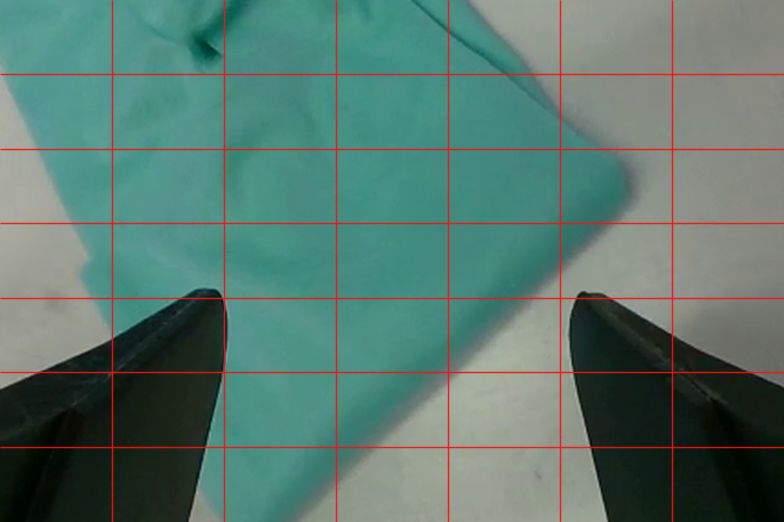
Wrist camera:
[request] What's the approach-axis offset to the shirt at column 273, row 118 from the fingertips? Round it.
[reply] 15 cm along the approach axis.
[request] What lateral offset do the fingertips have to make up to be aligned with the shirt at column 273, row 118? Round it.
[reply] 5 cm left, more or less.
